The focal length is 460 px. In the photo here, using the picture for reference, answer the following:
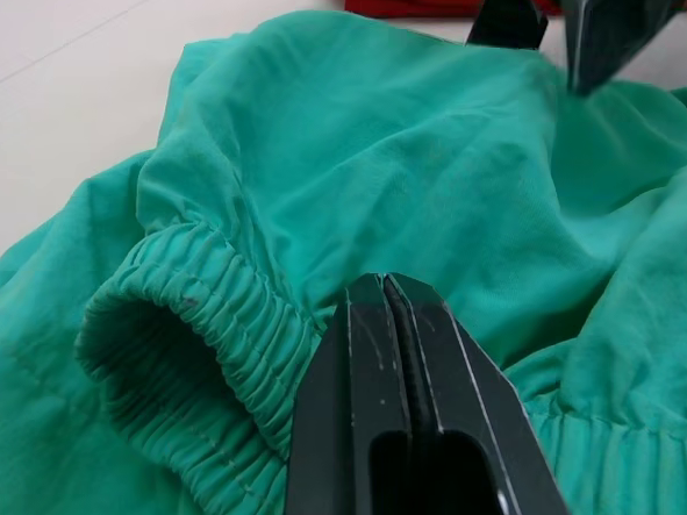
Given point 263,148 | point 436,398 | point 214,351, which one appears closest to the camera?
point 436,398

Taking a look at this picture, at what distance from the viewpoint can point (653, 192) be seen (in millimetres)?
129

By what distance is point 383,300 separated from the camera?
0.243 feet

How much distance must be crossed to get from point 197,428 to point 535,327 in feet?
0.227

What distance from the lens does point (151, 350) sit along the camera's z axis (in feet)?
0.271

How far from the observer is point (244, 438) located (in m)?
0.080

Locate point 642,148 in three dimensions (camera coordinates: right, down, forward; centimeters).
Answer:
(9.2, -3.4, 14.1)

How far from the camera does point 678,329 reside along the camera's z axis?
0.086m

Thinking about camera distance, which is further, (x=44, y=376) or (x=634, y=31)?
(x=634, y=31)

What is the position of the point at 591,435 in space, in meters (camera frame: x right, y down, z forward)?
(0.041, 0.030, 0.077)

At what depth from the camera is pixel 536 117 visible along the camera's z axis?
4.69 inches

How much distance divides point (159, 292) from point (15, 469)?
3.9 cm

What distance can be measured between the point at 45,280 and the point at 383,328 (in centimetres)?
7.0

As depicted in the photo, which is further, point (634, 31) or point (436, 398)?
point (634, 31)

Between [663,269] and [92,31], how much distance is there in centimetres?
34.9

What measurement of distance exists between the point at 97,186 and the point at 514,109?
0.105 meters

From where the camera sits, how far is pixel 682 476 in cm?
7.0

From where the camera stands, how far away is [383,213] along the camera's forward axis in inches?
4.27

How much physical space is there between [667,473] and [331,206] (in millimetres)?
81

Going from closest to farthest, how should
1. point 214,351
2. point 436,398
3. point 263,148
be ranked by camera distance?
point 436,398, point 214,351, point 263,148

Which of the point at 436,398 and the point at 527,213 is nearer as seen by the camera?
the point at 436,398

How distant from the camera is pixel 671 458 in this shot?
0.072m

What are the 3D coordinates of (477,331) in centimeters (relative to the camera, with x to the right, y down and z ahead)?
(2.8, 1.6, 9.7)
